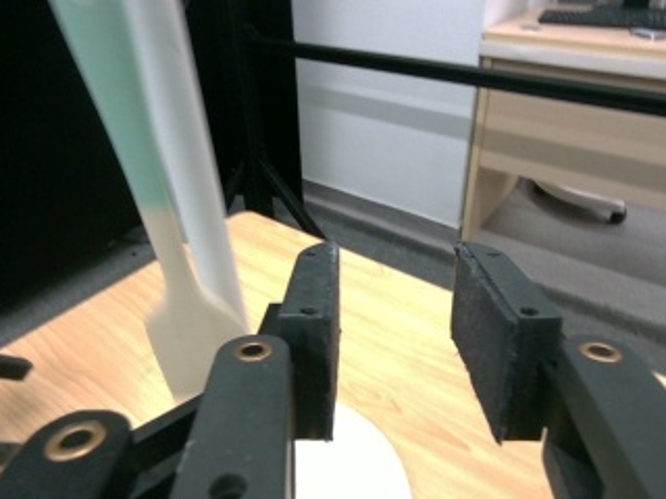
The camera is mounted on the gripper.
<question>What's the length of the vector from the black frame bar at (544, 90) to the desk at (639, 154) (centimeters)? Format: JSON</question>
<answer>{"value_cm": 46.8}</answer>
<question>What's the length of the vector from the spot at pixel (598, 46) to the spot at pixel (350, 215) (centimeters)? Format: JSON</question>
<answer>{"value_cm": 105.6}</answer>
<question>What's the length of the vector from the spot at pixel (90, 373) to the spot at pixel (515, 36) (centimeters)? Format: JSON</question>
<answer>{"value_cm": 128.9}</answer>
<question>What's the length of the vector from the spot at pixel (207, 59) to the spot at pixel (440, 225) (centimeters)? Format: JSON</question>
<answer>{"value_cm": 100.5}</answer>
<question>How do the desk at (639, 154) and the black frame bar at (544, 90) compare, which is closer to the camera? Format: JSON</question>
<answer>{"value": "black frame bar"}</answer>
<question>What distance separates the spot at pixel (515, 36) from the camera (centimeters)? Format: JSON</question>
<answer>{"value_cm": 123.1}</answer>
